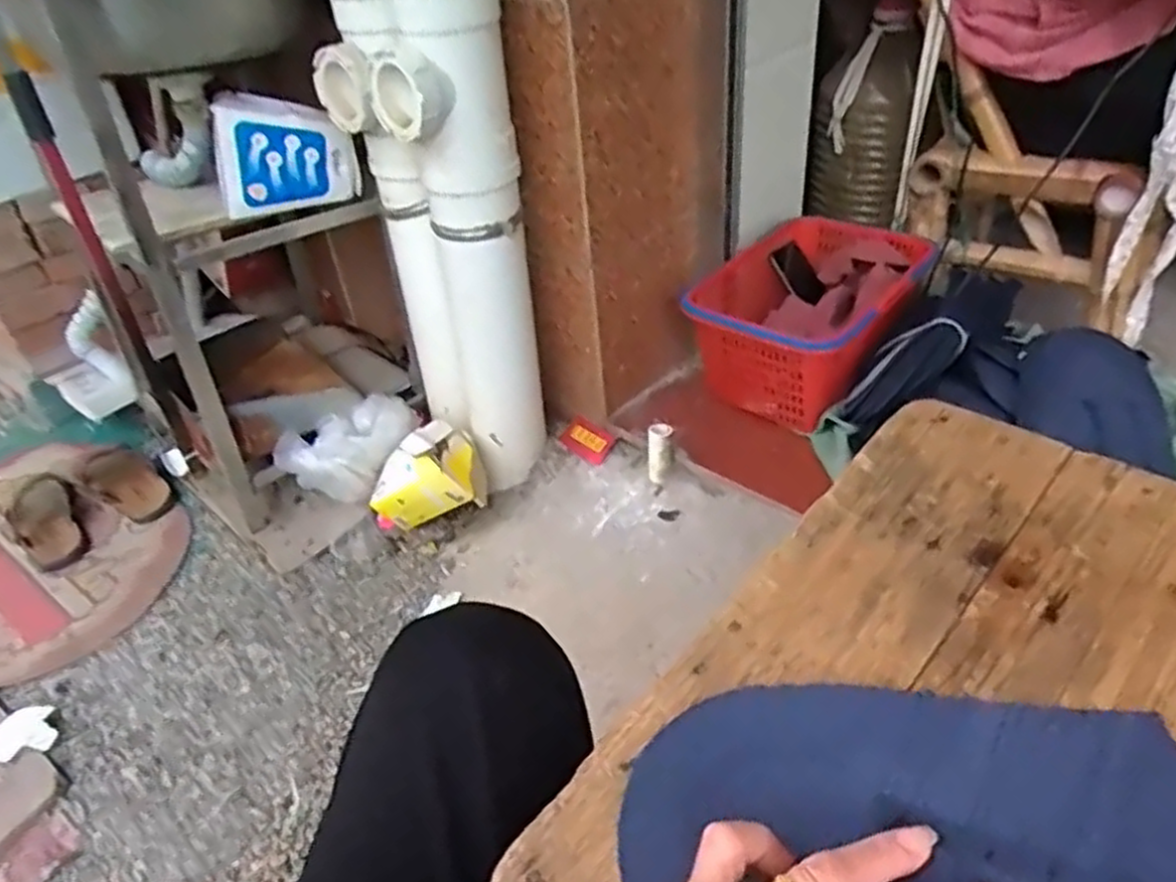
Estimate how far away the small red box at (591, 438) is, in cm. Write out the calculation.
Endpoints: (566, 426), (609, 454)
Actual span ≈ 7.5 cm
Span in pixels = √((609 - 566)² + (454 - 426)²) = 51 px
Focal length ≈ 790 px
Depth = focal length · actual span / span in pixels = 790 · 7.5 / 51 = 116.2 cm
